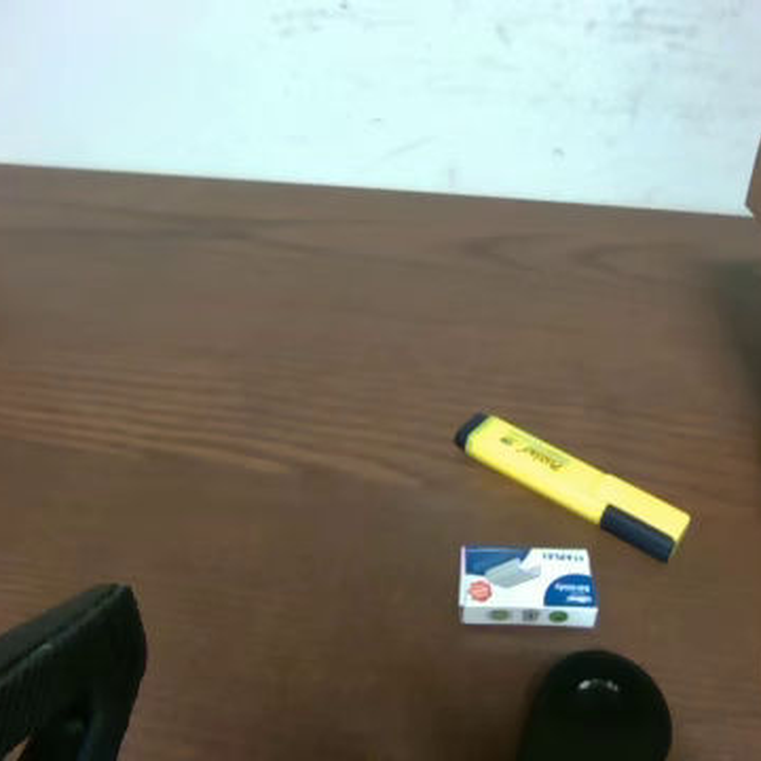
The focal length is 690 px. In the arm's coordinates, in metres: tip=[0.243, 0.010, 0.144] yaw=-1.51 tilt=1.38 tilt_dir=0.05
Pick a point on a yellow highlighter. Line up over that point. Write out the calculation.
Yellow highlighter: pixel (609, 504)
Spot straight below the gripper: below the picture
Error right in the picture ≈ 0.076 m
Error up in the picture ≈ 0.157 m
Picture right, in the arm's axes = (cos(yaw), sin(yaw)) = (cos(-1.51), sin(-1.51)) = (0.061, -0.998)
Picture up, in the arm's axes = (-sin(yaw), cos(yaw)) = (0.998, 0.061)
Move = error right × picture right + error up × picture up = 0.076 × (0.061, -0.998) + 0.157 × (0.998, 0.061) = (0.161, -0.066) m
Goal = tip + move = (0.243, 0.010) + (0.161, -0.066) = (0.404, -0.056) m
Distance to move = √(0.161² + (-0.066)²) = 0.174 m
Lined up to begin with (within 0.02 m)? 0.174 ≥ 0.02, so no
